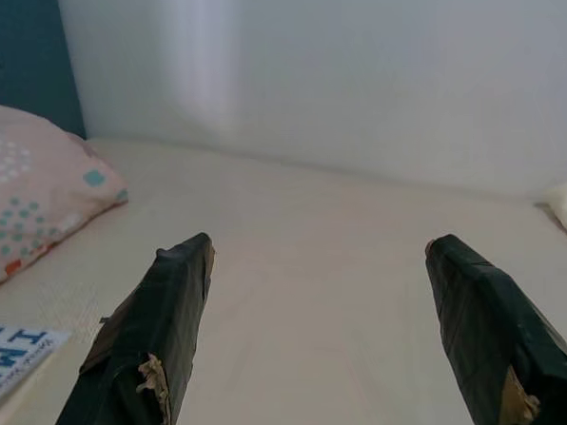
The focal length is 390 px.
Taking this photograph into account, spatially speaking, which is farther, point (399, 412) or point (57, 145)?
point (57, 145)

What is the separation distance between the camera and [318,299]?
58.4 cm

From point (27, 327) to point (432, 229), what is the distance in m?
0.696

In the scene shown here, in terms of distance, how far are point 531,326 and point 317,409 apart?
416mm

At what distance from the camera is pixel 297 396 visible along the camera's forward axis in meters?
0.444

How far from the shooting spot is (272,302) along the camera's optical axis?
0.570 metres

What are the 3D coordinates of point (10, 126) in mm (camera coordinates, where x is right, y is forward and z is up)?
(-494, 687, 155)

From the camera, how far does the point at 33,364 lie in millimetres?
449

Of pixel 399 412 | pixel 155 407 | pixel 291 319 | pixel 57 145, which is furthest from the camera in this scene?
pixel 57 145

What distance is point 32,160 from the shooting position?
0.665 m

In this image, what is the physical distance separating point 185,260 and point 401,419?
1.424 feet

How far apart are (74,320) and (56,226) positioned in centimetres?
21.1

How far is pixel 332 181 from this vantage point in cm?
92.3

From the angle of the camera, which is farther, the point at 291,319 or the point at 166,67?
the point at 166,67

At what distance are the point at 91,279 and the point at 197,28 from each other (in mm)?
640

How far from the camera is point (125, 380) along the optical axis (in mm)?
61

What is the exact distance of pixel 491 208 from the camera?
86.1cm

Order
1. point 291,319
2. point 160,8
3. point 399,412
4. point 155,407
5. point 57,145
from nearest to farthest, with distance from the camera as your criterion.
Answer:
point 155,407
point 399,412
point 291,319
point 57,145
point 160,8

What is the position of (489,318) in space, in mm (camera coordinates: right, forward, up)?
(39, 74, -20)

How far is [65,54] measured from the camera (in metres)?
0.988

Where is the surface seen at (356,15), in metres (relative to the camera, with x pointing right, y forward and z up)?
(0.158, 0.831, 0.430)

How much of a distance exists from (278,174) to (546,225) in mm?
594

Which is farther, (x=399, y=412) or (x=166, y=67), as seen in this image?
(x=166, y=67)
